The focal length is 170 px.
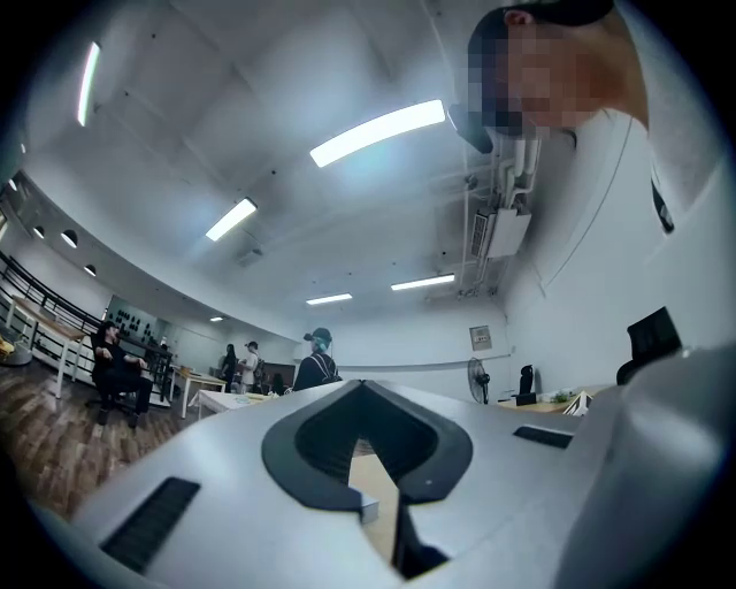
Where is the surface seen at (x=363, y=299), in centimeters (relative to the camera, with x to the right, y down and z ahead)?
(-6.2, 17.5, 499.6)

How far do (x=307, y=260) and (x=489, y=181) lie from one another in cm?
361.8

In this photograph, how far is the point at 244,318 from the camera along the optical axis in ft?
12.208

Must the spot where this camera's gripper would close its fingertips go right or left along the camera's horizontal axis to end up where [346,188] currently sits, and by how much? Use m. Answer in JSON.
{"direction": "left", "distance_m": 0.298}

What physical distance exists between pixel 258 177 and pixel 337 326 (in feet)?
14.235

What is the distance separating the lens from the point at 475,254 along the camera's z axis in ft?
8.517

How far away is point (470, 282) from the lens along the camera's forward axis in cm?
380.0

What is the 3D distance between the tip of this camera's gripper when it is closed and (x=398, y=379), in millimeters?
4635

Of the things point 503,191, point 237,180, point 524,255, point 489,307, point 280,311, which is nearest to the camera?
point 503,191

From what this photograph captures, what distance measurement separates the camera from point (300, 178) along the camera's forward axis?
220.8 centimetres

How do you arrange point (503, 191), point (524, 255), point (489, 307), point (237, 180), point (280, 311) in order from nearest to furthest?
point (503, 191)
point (237, 180)
point (524, 255)
point (489, 307)
point (280, 311)

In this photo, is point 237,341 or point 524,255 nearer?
point 524,255

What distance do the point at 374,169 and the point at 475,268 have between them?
2.906 m

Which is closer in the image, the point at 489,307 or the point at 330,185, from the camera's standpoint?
the point at 330,185

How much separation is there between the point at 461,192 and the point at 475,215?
440 millimetres

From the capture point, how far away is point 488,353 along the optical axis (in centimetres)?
342.6

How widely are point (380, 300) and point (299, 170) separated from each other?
369.6cm

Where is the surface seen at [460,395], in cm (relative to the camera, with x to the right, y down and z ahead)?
(218.3, 235.2, 337.3)

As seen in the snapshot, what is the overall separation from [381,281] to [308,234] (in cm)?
206.7

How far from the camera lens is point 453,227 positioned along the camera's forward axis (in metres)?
2.763

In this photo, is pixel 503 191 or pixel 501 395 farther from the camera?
pixel 501 395

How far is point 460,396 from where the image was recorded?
336.0cm

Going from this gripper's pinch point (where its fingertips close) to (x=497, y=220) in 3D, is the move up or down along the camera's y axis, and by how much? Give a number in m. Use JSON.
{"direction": "up", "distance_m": 1.019}

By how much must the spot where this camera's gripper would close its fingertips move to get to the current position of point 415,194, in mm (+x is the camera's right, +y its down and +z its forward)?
(738, -1540, 2233)

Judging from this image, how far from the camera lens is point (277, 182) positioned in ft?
7.316

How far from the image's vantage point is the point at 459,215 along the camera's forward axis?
2.550 metres

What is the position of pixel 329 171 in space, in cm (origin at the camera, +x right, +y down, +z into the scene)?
(-51.9, -173.1, 213.4)
